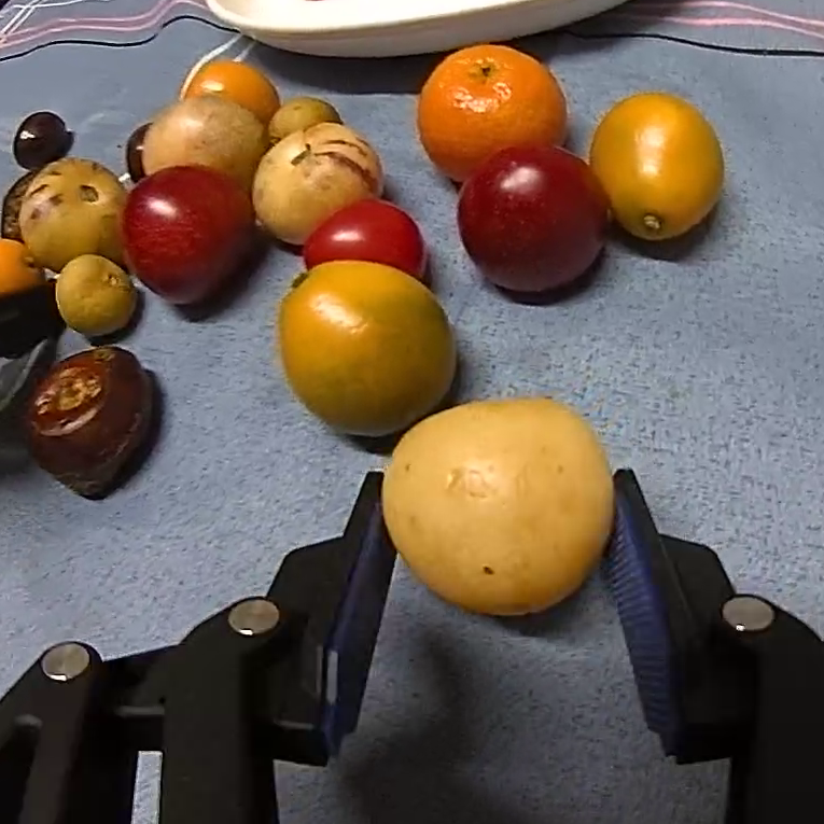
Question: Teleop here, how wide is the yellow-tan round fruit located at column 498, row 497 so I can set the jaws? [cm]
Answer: It's about 3.6 cm across.

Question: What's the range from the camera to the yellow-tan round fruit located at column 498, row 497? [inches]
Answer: Roughly 3.7 in.

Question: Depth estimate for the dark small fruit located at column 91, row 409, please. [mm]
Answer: About 146 mm.

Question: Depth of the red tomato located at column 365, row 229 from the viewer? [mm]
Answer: 161 mm from the camera.

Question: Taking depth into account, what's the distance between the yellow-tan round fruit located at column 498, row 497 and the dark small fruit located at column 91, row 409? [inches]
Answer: That's roughly 4.6 in.

